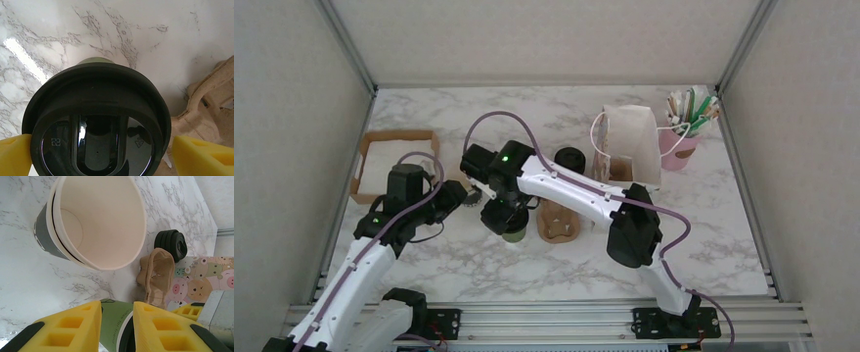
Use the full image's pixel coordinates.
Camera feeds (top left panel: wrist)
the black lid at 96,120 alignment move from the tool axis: 3 millimetres left and 22 millimetres up
